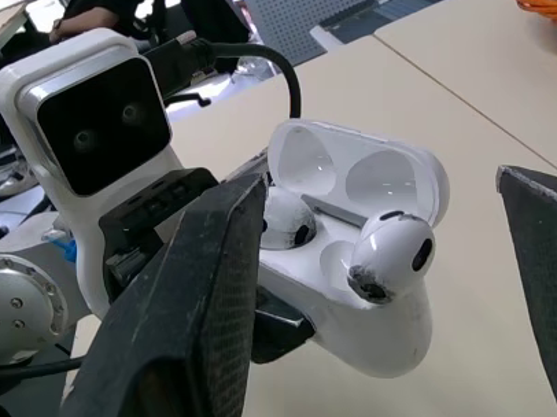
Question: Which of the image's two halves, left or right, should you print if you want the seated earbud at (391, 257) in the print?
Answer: right

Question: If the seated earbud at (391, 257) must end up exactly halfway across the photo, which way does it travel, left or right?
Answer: left

